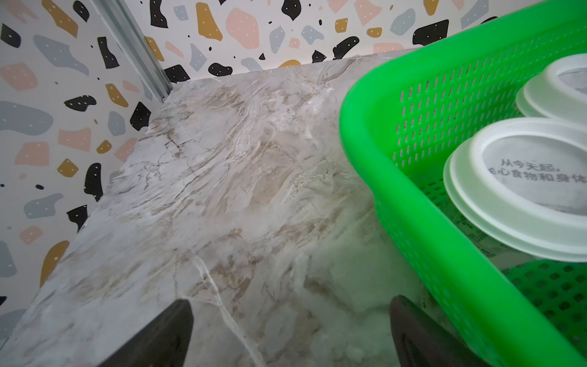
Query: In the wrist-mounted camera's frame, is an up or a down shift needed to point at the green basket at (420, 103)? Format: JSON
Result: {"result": "up"}
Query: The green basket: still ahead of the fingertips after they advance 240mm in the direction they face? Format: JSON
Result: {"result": false}
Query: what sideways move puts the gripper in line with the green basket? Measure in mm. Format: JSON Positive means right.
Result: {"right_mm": 97}
